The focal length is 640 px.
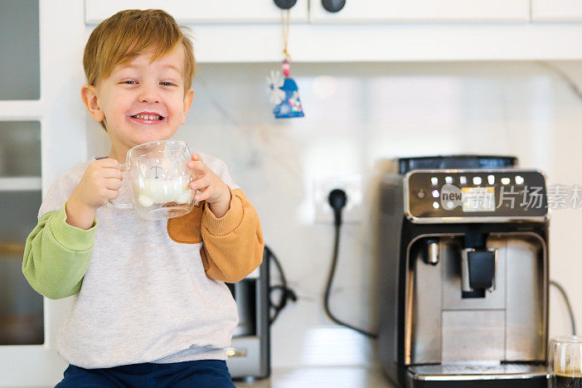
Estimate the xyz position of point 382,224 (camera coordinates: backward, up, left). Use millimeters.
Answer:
(-1261, -59, -180)

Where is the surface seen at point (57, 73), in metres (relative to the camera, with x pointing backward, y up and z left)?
(-1.07, 0.20, 0.39)

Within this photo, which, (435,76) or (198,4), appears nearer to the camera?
(198,4)

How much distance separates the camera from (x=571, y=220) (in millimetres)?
1372

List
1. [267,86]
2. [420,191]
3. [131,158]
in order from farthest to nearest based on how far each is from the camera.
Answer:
[267,86] > [420,191] > [131,158]

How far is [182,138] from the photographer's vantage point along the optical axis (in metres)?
1.34

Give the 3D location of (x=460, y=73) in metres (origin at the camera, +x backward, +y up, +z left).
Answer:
(-1.37, 0.26, -0.36)

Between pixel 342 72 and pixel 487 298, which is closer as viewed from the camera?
pixel 487 298

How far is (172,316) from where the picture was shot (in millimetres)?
905

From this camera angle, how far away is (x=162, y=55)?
2.94ft

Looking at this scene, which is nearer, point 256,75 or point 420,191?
point 420,191

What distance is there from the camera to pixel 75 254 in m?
0.83

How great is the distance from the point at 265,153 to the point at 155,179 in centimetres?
59

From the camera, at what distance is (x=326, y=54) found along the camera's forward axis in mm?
1092

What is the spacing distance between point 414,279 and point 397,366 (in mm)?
158

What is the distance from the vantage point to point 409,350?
1098 mm

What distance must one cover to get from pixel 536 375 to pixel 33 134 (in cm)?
93

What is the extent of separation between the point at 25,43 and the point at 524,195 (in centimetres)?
87

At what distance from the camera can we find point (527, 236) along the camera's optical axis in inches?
43.7

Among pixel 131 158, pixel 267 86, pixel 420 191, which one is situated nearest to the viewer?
pixel 131 158

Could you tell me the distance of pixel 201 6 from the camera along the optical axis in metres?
1.06

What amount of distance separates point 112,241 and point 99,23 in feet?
1.17

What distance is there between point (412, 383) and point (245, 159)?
0.57 metres
